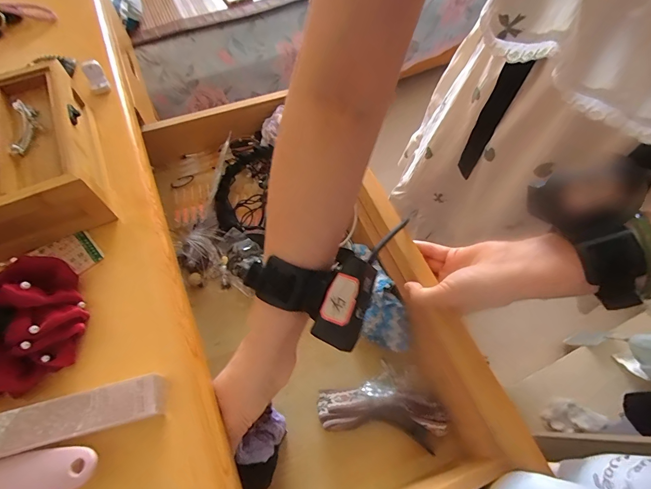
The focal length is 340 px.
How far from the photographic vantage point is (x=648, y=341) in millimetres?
813

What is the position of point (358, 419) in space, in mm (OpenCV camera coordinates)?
(33, 180, 352)

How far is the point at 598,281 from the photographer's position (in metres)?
0.263

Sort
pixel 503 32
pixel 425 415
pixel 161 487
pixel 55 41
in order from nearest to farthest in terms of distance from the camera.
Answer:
pixel 161 487
pixel 503 32
pixel 425 415
pixel 55 41

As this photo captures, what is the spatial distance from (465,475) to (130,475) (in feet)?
0.882

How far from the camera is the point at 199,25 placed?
0.951 meters

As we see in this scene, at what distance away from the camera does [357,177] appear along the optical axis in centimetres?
27.2

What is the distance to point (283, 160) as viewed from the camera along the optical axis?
0.257m

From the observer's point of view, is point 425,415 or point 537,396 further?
point 537,396

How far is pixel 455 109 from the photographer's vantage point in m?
0.519

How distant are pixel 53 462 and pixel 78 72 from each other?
1.526 feet

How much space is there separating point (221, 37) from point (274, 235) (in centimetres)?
96.2

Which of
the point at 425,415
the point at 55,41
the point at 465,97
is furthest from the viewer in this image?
the point at 55,41

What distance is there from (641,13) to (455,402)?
12.93 inches

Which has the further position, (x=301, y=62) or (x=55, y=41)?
(x=55, y=41)

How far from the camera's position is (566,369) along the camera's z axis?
0.919 metres

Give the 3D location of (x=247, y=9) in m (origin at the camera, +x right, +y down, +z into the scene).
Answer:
(-0.230, -0.691, 0.989)

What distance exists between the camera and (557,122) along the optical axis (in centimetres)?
37.4

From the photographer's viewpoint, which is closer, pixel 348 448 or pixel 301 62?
pixel 301 62

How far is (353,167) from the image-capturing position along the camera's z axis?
265mm

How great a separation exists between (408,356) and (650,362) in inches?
30.43

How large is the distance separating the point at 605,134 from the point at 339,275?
12.22 inches

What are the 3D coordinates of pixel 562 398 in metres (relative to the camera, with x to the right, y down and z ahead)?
(0.586, 0.384, 0.876)
